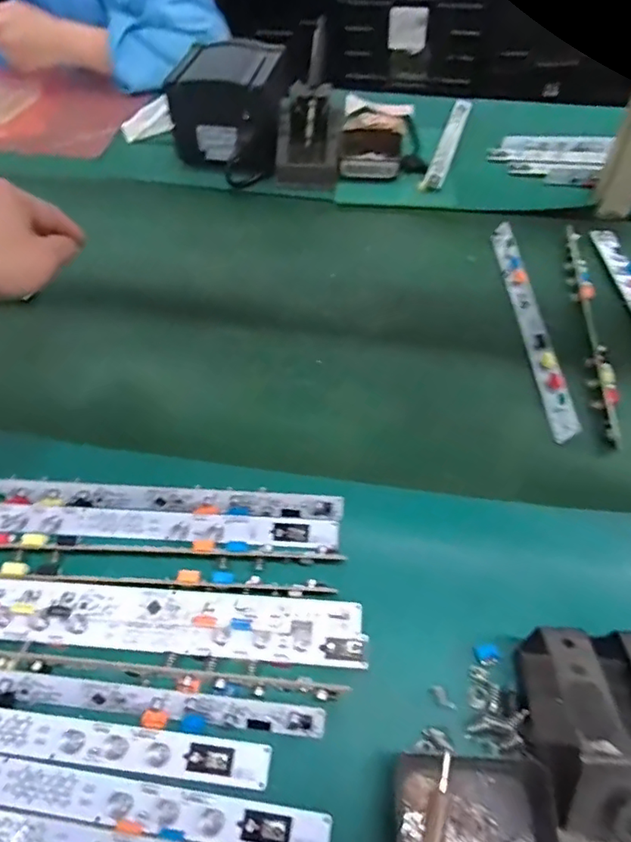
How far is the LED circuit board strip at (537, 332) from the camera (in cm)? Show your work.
Edges: (498, 226), (569, 440)
Actual size ≈ 21.7 cm
Size in pixels = √((569 - 498)² + (440 - 226)²) = 225 px
Focal length ≈ 550 px
Depth = focal length × actual size / size in pixels = 550 × 21.7 / 225 = 53.0 cm
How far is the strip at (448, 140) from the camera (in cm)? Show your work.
Edges: (467, 100), (428, 191)
Actual size ≈ 13.7 cm
Size in pixels = √((467 - 428)² + (191 - 100)²) = 99 px
Depth = focal length × actual size / size in pixels = 550 × 13.7 / 99 = 76.1 cm
